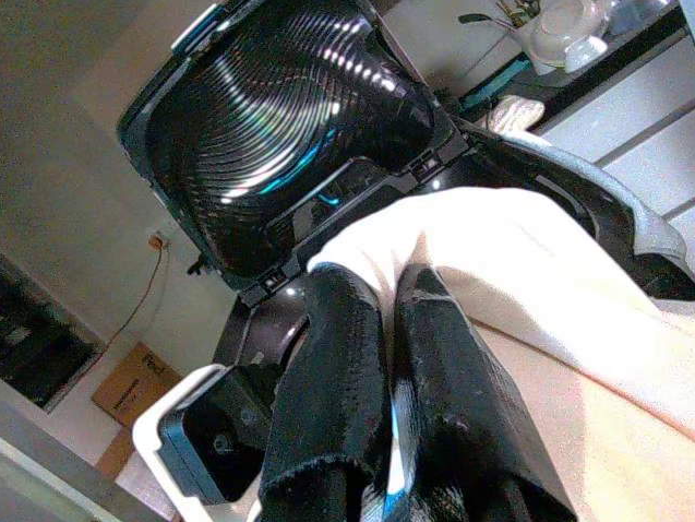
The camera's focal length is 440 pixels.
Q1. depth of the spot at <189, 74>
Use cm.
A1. Roughly 69.9 cm from the viewpoint.

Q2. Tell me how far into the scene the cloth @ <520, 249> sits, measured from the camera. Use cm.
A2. The cloth @ <520, 249> sits about 10.0 cm away.

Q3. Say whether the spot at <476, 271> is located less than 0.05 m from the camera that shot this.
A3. No.

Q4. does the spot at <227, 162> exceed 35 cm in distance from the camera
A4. Yes.

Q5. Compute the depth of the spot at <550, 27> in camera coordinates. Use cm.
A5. Estimated at 99.6 cm.

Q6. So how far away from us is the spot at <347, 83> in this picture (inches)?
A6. That's 26.0 in.

